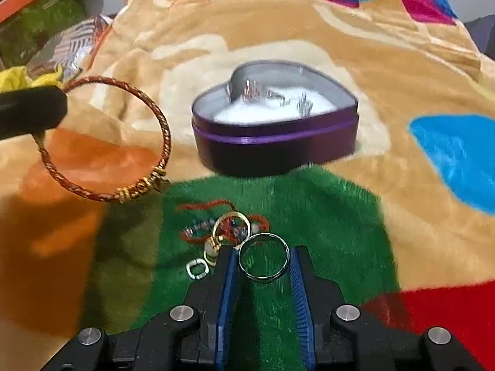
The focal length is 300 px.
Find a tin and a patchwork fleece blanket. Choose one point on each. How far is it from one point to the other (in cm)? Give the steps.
Tin: at (276, 127), depth: about 15.8 cm
Patchwork fleece blanket: at (464, 152), depth: about 17.4 cm
Gap in the image plane: about 13.4 cm
Depth gap = 17.4 - 15.8 = 1.6 cm
Straight-line distance = sqrt(gap in the image plane^2 + depth gap^2) = sqrt(13.4^2 + 1.6^2) = 13.5 cm
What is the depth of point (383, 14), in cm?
52.8
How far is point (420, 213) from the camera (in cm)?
14.4
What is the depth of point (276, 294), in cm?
12.8
